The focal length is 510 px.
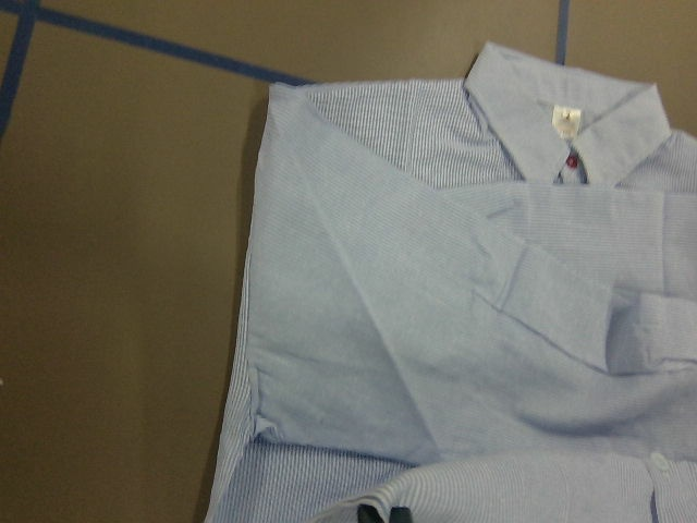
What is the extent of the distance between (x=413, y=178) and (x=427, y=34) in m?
0.13

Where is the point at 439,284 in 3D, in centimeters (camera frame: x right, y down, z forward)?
(6.5, 1.5, 36.2)

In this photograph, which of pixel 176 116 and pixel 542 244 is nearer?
pixel 176 116

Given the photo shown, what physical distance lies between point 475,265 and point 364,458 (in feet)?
0.52

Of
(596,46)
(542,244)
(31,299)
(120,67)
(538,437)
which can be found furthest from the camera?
(596,46)

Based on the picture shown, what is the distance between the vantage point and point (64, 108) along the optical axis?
331 millimetres

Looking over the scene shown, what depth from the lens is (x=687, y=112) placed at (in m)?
0.47

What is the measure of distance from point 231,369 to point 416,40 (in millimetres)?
289

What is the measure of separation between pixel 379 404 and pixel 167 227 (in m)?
0.18

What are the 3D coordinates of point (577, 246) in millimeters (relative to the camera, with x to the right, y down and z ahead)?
(181, -14, 402)

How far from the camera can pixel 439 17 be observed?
412 millimetres

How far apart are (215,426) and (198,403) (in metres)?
0.02

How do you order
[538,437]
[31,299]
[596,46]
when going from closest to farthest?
[31,299] < [538,437] < [596,46]

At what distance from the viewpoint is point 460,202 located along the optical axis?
0.38m

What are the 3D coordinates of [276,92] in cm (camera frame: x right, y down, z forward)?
(-5.1, -12.1, 35.7)

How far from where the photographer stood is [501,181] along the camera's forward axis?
0.39 metres

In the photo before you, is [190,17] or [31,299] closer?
[31,299]

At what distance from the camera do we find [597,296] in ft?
1.31

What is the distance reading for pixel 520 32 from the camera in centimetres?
43.0

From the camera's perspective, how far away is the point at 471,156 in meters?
0.39

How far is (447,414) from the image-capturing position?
1.147 feet

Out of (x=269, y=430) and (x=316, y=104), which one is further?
(x=316, y=104)

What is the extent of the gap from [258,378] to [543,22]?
379 millimetres
